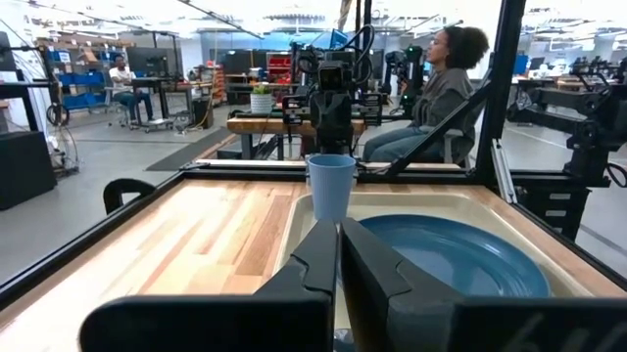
<question>Point (592, 244) — depth, in millimeters? Digits only.</question>
<answer>2158</answer>
<question>I need to know which of point (26, 75) and point (393, 229) is farther from the camera.</question>
<answer>point (26, 75)</answer>
<question>Pick the farther one: point (518, 236) or point (195, 82).</question>
<answer>point (195, 82)</answer>
<question>Any idea how far point (195, 82) is from point (26, 75), in millimeters? Digits only.</question>
<answer>2093</answer>
<question>Need to know the nearer one: point (383, 208) or point (608, 280).</question>
<answer>point (608, 280)</answer>
<question>Can you estimate how far point (393, 229) is from point (383, 208), in millimeters? Digits only.</question>
<answer>129</answer>
